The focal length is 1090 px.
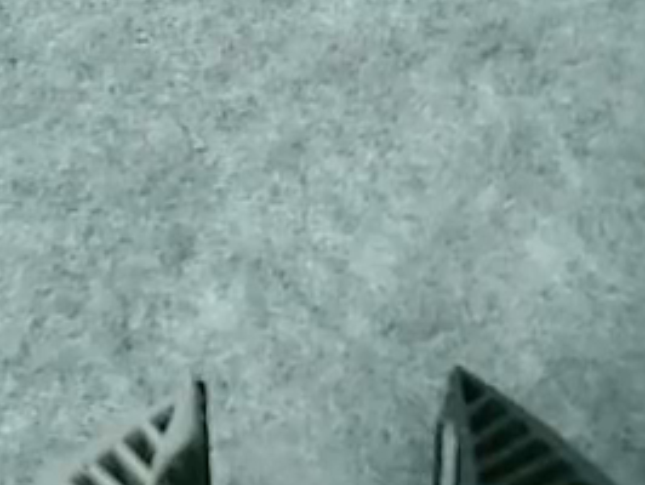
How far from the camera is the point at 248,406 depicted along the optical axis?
0.622ft

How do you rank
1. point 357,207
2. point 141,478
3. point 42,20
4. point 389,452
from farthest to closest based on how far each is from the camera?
point 42,20 > point 357,207 > point 389,452 > point 141,478

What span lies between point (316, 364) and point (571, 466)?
3.26 inches

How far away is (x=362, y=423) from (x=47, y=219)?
2.99 inches

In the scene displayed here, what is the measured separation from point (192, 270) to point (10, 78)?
64 mm

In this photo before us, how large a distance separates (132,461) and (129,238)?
0.10 metres

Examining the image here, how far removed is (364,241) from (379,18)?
51mm

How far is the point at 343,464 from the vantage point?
182 mm

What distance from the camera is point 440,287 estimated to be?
193mm

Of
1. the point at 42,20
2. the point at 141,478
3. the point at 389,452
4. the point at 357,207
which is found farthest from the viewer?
the point at 42,20

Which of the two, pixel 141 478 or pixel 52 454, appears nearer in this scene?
pixel 141 478

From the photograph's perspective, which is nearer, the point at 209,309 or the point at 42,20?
the point at 209,309

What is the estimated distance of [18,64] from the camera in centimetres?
23.3

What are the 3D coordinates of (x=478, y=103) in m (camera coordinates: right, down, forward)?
(0.030, -0.027, 0.209)

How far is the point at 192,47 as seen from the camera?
0.746ft

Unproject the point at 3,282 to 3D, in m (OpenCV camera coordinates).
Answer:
(-0.061, 0.008, 0.210)

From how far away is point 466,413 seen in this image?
0.12 m

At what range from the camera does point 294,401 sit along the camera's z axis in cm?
18.8

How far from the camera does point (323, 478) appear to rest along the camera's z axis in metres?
0.18

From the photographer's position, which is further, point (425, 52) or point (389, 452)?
point (425, 52)

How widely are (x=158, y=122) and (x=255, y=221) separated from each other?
0.03 metres

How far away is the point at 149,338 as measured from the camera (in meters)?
0.20

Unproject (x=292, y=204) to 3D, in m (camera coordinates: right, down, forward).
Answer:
(-0.006, -0.007, 0.206)
